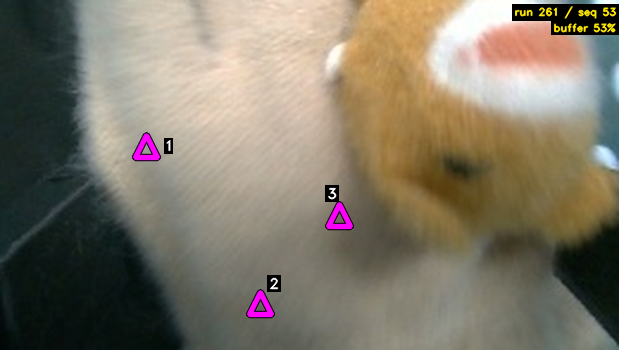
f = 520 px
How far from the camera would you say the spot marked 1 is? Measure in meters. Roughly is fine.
About 0.08 m from the camera.
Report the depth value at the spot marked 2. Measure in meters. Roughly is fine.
Estimated at 0.08 m.
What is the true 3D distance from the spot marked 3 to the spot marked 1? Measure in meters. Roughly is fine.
My estimate is 0.03 m.
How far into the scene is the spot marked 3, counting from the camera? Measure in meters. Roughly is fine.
It's about 0.08 m away.
